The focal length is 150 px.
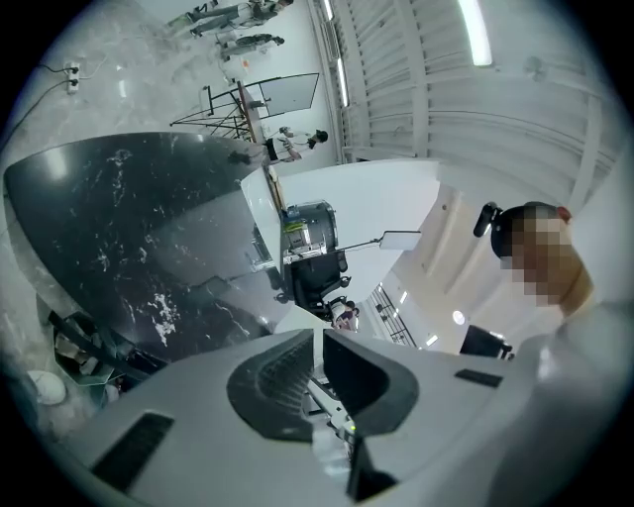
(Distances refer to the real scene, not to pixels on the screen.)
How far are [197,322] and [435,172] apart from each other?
2.28 metres

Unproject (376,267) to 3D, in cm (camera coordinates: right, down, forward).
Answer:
(133.6, 32.1, 344.4)

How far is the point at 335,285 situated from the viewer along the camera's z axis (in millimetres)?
2157

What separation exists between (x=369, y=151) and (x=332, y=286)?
9.672ft

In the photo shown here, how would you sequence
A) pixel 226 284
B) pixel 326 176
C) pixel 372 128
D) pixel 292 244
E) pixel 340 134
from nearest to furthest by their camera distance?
pixel 226 284 → pixel 326 176 → pixel 292 244 → pixel 372 128 → pixel 340 134

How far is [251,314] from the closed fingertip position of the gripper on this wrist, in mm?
143

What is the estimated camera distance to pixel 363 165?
1.36 metres

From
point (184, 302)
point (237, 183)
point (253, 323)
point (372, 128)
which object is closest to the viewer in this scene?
point (184, 302)

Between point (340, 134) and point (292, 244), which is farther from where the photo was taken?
point (340, 134)

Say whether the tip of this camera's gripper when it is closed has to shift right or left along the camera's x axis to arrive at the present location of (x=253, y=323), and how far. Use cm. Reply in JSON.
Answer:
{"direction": "left", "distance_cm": 10.6}

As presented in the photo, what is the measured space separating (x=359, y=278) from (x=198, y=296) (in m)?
3.56

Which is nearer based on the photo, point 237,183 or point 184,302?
point 184,302

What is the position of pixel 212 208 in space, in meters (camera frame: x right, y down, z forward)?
(-0.132, -0.056, 0.154)

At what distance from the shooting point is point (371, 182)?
4.999 feet

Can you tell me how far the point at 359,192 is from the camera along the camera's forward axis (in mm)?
1606

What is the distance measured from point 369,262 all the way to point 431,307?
5.07 metres

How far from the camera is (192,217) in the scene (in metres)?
0.12

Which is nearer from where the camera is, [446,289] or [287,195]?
[287,195]

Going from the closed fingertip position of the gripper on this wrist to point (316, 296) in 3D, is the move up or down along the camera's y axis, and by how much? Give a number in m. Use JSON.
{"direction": "down", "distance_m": 0.519}

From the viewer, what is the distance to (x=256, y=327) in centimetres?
19.9

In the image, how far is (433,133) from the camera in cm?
145.3

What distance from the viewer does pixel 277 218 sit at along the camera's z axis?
0.73 meters

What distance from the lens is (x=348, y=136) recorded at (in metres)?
3.80

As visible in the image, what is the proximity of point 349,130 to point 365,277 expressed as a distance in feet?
13.87

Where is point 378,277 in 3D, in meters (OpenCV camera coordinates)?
(1.571, 0.635, 3.889)

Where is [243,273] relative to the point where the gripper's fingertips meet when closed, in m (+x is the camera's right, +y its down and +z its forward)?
(-0.124, -0.025, 0.097)

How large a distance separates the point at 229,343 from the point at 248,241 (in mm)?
175
